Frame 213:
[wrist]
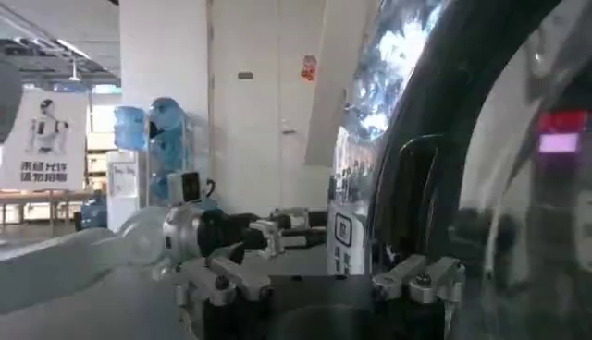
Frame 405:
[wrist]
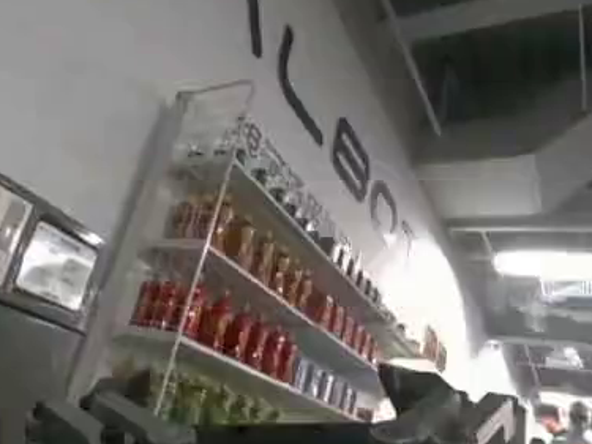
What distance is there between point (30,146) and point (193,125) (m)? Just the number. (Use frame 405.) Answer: 0.68
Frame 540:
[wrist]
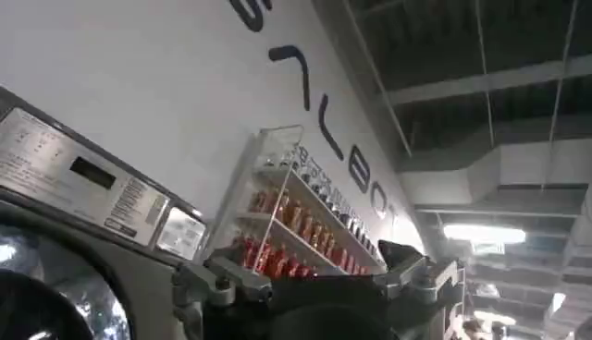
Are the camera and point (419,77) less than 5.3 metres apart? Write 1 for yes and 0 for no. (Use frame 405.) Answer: 1
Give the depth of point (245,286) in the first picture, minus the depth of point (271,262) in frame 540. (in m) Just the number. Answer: -1.71
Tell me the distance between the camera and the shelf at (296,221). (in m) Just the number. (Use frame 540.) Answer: 2.02
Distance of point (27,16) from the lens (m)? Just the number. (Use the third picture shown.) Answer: 1.14
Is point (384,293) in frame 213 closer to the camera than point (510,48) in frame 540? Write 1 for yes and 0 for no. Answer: 1
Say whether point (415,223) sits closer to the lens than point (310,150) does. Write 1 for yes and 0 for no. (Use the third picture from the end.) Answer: 1
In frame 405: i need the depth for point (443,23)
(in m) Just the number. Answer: 3.69
